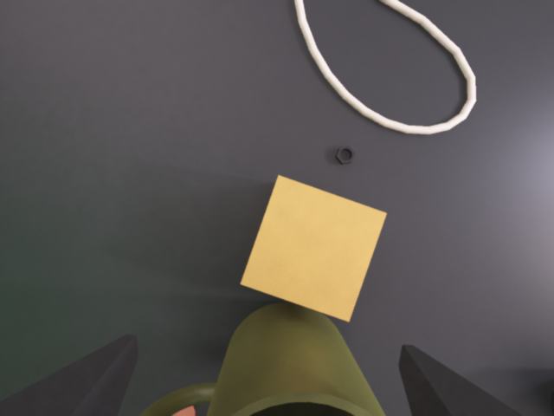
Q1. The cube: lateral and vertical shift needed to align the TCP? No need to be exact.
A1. right 2 cm and up 0 cm

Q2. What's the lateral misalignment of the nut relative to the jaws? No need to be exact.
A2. right 4 cm

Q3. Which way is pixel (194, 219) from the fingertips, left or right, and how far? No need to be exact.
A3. left 5 cm

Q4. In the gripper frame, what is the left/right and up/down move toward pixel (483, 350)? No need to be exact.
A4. right 12 cm and down 8 cm

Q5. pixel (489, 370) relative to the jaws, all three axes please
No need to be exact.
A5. right 13 cm, down 9 cm and forward 9 cm

